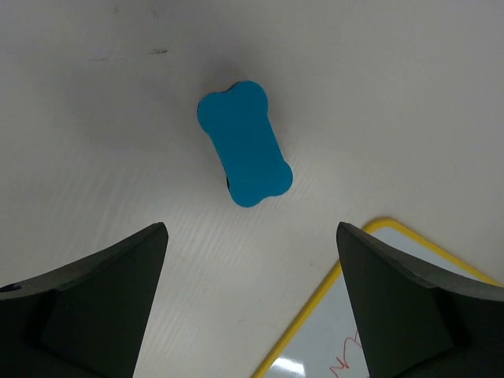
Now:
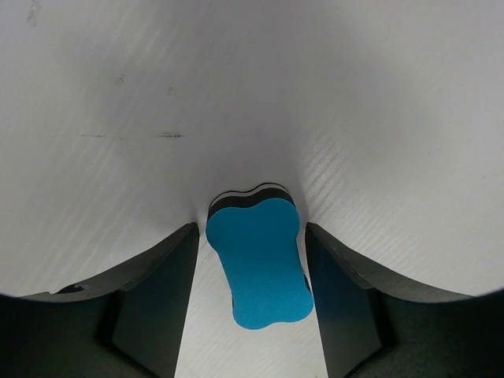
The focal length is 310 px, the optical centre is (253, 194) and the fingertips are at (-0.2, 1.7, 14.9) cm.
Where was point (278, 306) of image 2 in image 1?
[266, 180]
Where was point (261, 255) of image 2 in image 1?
[245, 133]
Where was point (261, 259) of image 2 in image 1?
[246, 136]
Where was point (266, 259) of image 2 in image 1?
[249, 135]
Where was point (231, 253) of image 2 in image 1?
[219, 134]
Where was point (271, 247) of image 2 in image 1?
[251, 124]
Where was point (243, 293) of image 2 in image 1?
[235, 171]
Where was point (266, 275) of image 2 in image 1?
[251, 150]
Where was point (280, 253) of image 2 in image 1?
[258, 129]
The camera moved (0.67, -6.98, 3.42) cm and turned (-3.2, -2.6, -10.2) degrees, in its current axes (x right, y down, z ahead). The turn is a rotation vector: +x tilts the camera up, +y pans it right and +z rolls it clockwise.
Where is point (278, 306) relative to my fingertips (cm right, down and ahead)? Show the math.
Same point in image 1: (266, 180)
Lens distortion: small
With the camera's turn undone = (266, 180) rotated by (3.2, 2.6, 10.2) degrees = (284, 166)
Shift in y = 166 - 306 = -140 px
Pixels from centre = 166 - 194 = -28 px
Depth = (focal length · move down - pixels from centre · move ahead) / shift = (310 · (-6.98) - (-28) · 3.42) / (-140) = (-2163.8 - (-95.76)) / (-140) = -2068.04 / (-140) = 14.8 cm
Right of the camera = (x - centre x) · depth / focal length = (278 - 253) · 14.8 / 310 = 1.2 cm
Down from the camera = (y - centre y) · depth / focal length = (306 - 194) · 14.8 / 310 = 5.3 cm
Offset = (right, down, depth) - fingertips = (1.2, 5.3, 14.8) - (-0.2, 1.7, 14.9) = (1.4, 3.6, -0.1) cm
Is that point where the fingertips would close? no
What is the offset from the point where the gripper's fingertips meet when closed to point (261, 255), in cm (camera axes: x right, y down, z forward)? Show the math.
Same point in image 1: (245, 133)
Lens distortion: small
With the camera's turn undone = (245, 133) rotated by (3.2, 2.6, 10.2) degrees = (272, 116)
Shift in y = 116 - 255 = -139 px
Pixels from centre = 116 - 194 = -78 px
Depth = (focal length · move down - pixels from centre · move ahead) / shift = (310 · (-6.98) - (-78) · 3.42) / (-139) = (-2163.8 - (-266.76)) / (-139) = -1897.04 / (-139) = 13.6 cm
Right of the camera = (x - centre x) · depth / focal length = (261 - 253) · 13.6 / 310 = 0.4 cm
Down from the camera = (y - centre y) · depth / focal length = (255 - 194) · 13.6 / 310 = 2.7 cm
Offset = (right, down, depth) - fingertips = (0.4, 2.7, 13.6) - (-0.2, 1.7, 14.9) = (0.6, 1.0, -1.3) cm
Is that point where the fingertips would close? yes
